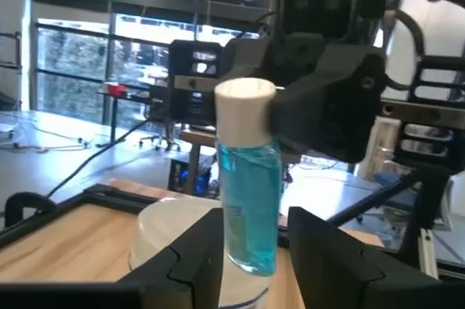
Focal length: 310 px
> gripper to the white-capped blue bottle move?? left right up down fwd back
A rough figure will do. Reply in plain English.
0 centimeters left, 2 centimeters up and 1 centimeter forward in the gripper frame.
> How much space is there between your fingertips and the white cap at 244,95? A rough figure will do. Tell me briefly.
4 centimeters, roughly.
